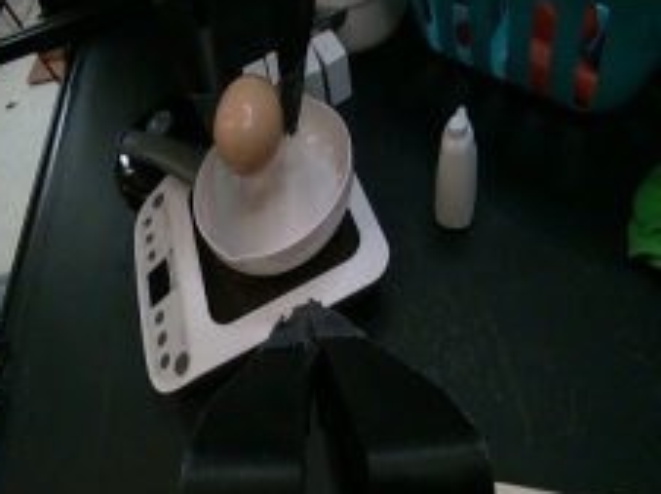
If the arm adds an item to the left end of the row formed by the egg at (x=250, y=121) and the white bottle at (x=457, y=162), which one does it go next to, the egg at (x=250, y=121) or the white bottle at (x=457, y=162)? Answer: the egg
If the arm must approach the white bottle at (x=457, y=162) from the side without crossing over the egg at (x=250, y=121) in the image, should it come from the right or left? Answer: right
